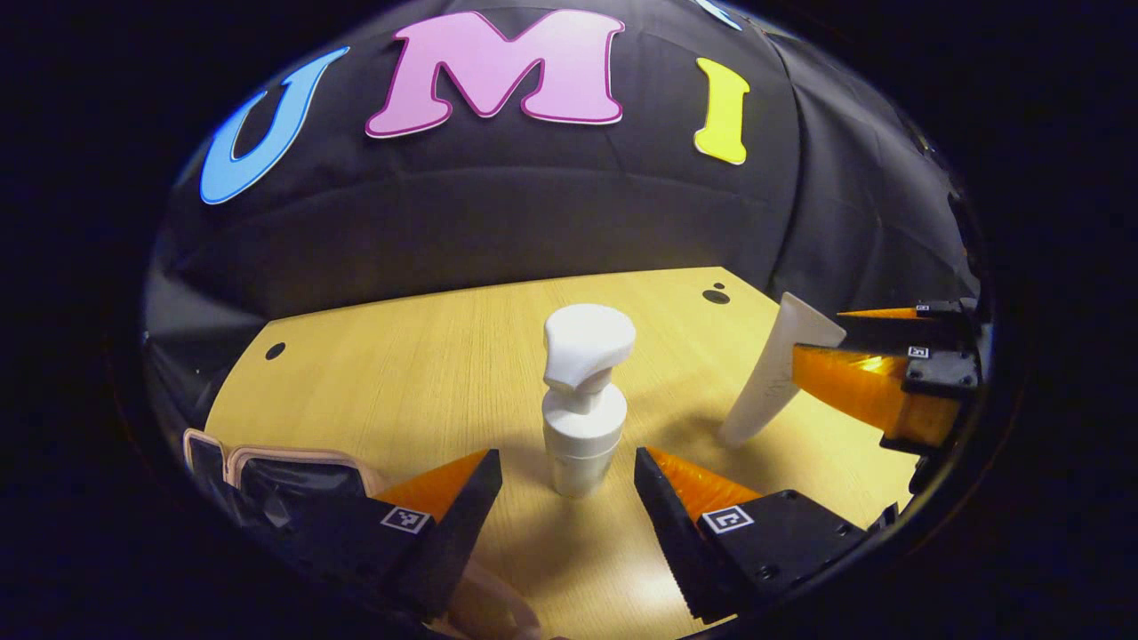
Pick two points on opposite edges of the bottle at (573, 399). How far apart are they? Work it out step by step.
Actual size: about 4.2 cm
Opposite edges: (543, 399), (626, 401)
Size in the image = sqrt((626 - 543)^2 + (401 - 399)^2) = 83 px
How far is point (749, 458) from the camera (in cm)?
22.2
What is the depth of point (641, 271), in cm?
55.6
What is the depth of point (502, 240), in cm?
42.5
